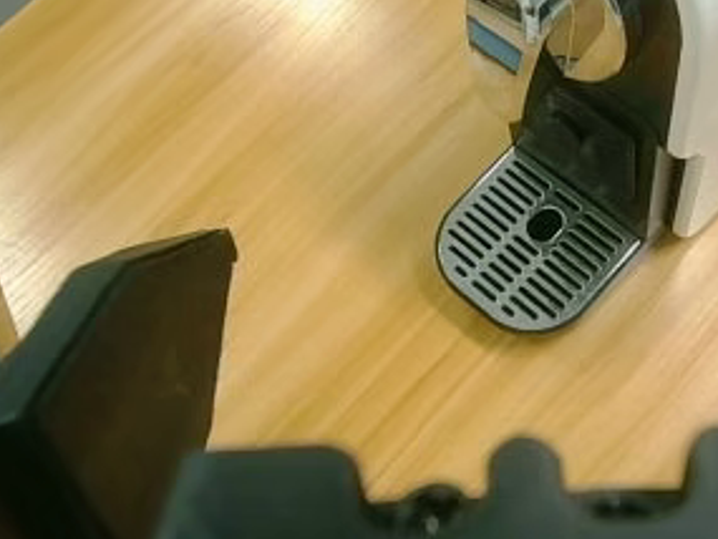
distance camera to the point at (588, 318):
13.8 in
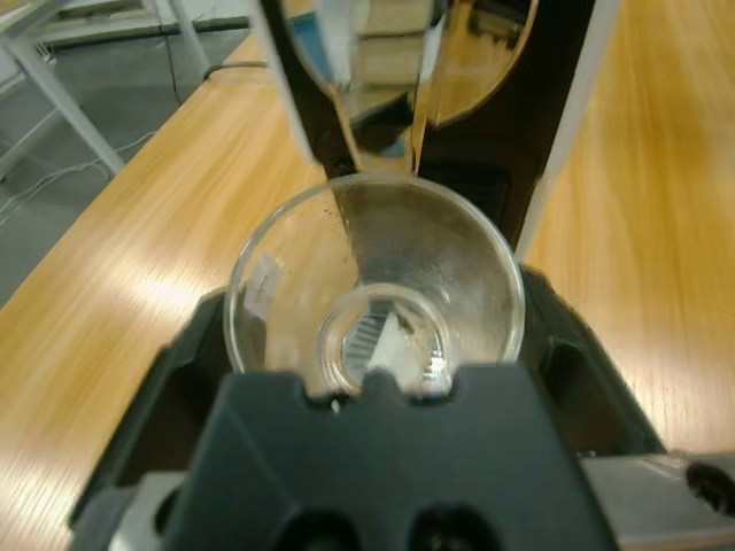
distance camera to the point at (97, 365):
9.8 in
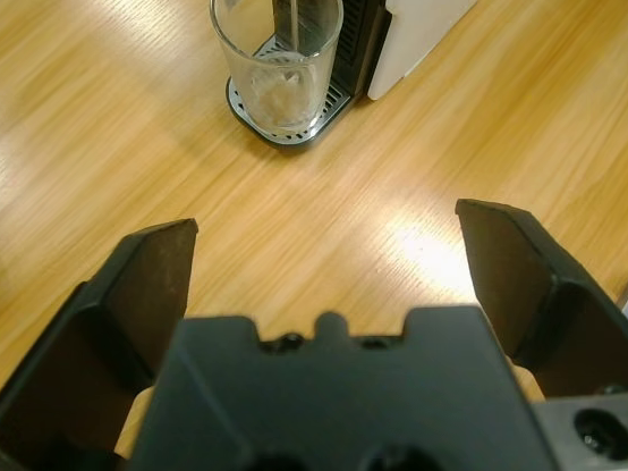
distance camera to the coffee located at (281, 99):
8.6 in
